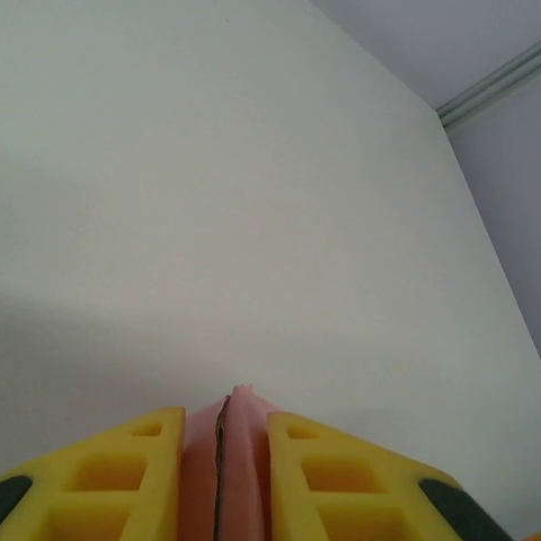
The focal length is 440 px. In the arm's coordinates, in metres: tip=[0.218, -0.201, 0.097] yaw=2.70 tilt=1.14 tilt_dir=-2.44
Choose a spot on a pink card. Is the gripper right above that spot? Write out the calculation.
Pink card: at (236, 451)
Going straight down, the gripper lands at: (62, 465)
Error right in the image ≈ -0.012 m, after correcting for the viewing angle (in raw pixels, the point is right of the landing spot)
Error up in the image ≈ -0.006 m, after correcting for the viewing angle (in raw pixels, the point is above the landing spot)
Image right, in the arm's axes = (cos(yaw), sin(yaw)) = (cos(2.70), sin(2.70)) = (-0.904, 0.427)
Image up, in the arm's axes = (-sin(yaw), cos(yaw)) = (-0.427, -0.904)
Move = error right × image right + error up × image up = -0.012 × (-0.904, 0.427) + (-0.006) × (-0.427, -0.904) = (0.013, 0.000) m
Target = tip + move = (0.218, -0.201) + (0.013, 0.000) = (0.231, -0.201) m
Distance to move = √(0.013² + 0.000²) = 0.013 m
Lined up (within 0.02 m)? 0.013 < 0.02, so yes
